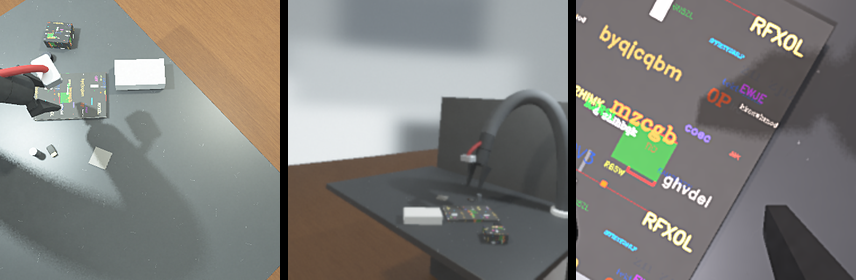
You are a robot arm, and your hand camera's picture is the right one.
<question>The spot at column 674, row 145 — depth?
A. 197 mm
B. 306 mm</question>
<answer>A</answer>
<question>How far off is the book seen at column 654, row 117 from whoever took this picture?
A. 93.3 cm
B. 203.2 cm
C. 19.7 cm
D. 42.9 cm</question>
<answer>C</answer>
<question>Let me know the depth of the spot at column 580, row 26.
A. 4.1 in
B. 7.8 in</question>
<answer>B</answer>
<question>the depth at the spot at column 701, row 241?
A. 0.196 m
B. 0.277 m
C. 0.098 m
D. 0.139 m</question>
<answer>A</answer>
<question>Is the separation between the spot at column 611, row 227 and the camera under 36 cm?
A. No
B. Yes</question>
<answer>B</answer>
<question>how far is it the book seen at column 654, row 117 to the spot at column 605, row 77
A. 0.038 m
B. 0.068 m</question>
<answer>A</answer>
